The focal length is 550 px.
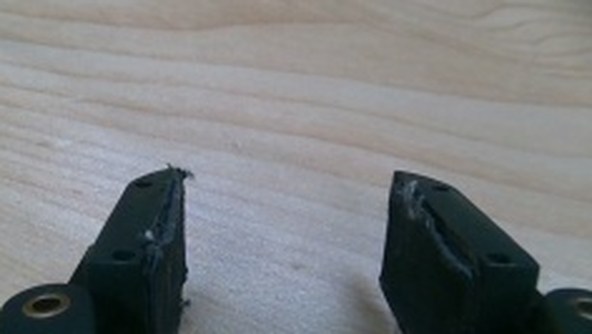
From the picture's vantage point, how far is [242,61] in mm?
150

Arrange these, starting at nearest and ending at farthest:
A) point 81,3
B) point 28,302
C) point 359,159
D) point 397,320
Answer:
point 28,302 → point 397,320 → point 359,159 → point 81,3

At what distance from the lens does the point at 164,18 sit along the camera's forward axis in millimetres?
157

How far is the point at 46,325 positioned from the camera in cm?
6.2

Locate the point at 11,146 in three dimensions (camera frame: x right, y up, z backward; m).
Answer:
(-0.070, 0.005, -0.127)

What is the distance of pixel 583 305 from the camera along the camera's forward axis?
2.88 inches

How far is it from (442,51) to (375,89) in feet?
0.08

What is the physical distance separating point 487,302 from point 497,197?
6.4cm

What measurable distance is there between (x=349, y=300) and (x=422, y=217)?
0.111 feet

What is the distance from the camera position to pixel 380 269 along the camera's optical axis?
11.9 centimetres

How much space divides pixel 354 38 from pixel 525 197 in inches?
2.46

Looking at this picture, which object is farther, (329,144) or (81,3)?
(81,3)

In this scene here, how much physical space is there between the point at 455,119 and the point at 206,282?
7.7 centimetres

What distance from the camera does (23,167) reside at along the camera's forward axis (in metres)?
0.12

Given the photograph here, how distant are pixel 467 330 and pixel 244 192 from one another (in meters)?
0.06

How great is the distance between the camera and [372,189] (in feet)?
0.43

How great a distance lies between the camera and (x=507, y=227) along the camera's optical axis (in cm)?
12.8

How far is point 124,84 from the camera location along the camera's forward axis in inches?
5.58

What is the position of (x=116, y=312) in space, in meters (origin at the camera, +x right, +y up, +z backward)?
(-0.025, -0.020, -0.072)

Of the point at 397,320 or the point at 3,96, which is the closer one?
the point at 397,320

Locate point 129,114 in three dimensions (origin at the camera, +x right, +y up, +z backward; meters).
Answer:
(-0.043, 0.013, -0.136)

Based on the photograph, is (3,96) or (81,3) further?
(81,3)

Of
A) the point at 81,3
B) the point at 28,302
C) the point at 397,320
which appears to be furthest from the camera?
the point at 81,3
